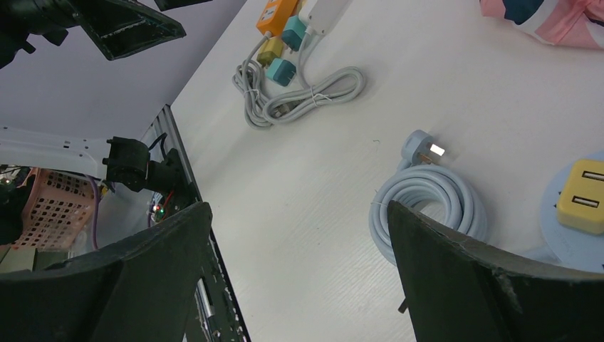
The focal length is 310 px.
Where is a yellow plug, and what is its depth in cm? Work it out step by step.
Location: (580, 208)
Endpoints: (580, 160), (580, 229)
Size in pixels = 229 − 160 = 69 px
True size ≈ 4.7 cm
Distance from the camera = focal length × true size / size in pixels = 310 × 4.7 / 69 = 21.1 cm
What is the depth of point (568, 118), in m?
0.28
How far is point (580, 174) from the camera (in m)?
0.20
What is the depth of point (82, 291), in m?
0.06
